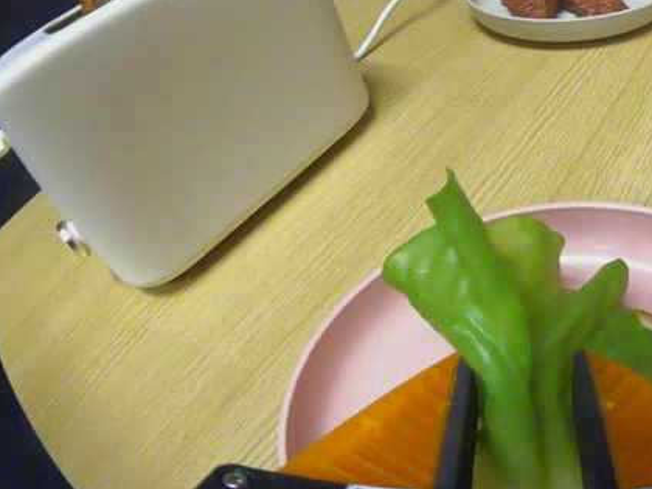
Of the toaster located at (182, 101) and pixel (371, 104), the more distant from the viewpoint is pixel (371, 104).
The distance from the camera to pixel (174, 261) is 0.303 m.
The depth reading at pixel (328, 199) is 0.318 m.
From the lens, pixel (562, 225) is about 0.196 m away.
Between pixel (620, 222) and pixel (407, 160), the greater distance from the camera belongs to pixel (407, 160).
